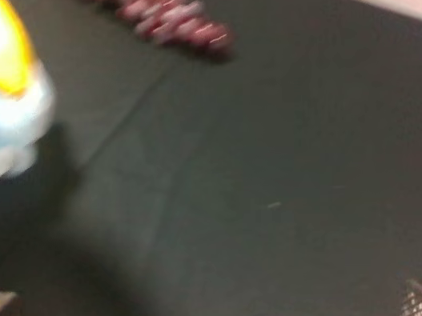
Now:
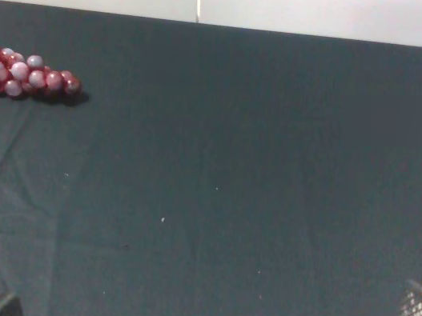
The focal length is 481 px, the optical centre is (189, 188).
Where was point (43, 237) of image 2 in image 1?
[156, 190]
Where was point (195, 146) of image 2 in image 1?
[328, 135]
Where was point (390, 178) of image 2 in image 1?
out of view
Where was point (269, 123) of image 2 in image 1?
[417, 128]
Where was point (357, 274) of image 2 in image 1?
out of view
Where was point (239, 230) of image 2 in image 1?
[355, 237]
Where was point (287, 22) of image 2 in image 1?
out of view
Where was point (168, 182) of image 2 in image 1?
[290, 167]
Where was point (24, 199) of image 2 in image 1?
[146, 148]
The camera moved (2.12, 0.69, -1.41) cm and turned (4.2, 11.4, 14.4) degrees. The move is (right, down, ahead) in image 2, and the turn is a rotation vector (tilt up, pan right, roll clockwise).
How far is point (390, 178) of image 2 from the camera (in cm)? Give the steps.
Same point in image 1: out of view, so can't triangulate
Estimated depth ≈ 49.0 cm
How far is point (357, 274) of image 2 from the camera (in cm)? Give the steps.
Same point in image 1: out of view, so can't triangulate
Estimated depth ≈ 41.4 cm
